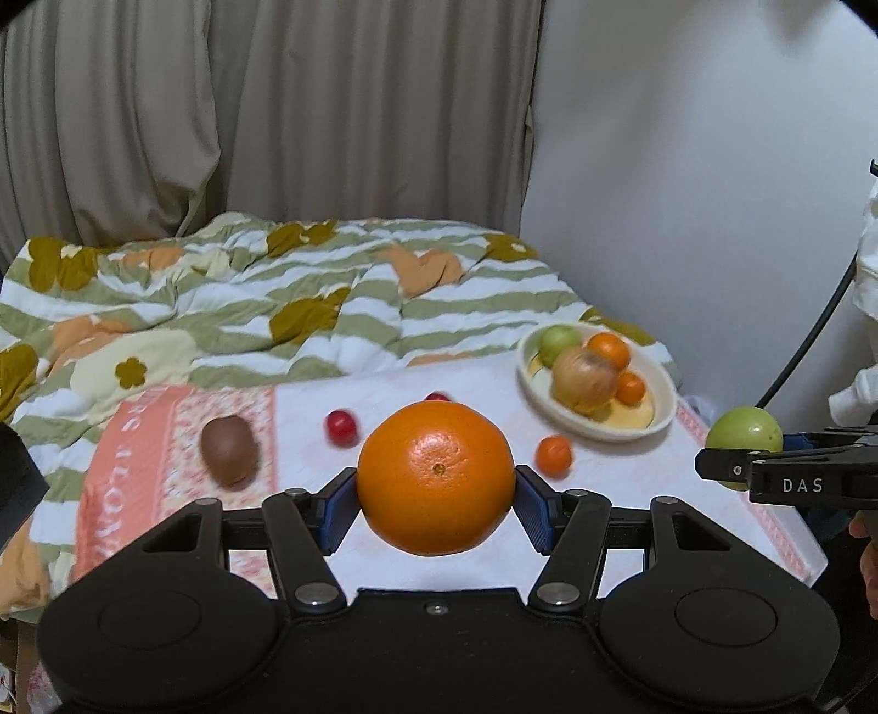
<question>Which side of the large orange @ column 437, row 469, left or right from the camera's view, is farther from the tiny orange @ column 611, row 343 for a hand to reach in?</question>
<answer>Left</answer>
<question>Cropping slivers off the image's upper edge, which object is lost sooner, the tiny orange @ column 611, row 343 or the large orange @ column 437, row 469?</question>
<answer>The tiny orange</answer>
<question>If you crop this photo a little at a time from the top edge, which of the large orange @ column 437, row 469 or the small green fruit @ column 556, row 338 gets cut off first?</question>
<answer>The small green fruit</answer>
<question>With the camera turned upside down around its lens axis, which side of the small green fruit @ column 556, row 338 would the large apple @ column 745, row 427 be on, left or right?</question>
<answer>Left</answer>
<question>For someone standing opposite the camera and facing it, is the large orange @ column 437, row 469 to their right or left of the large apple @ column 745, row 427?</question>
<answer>Right</answer>
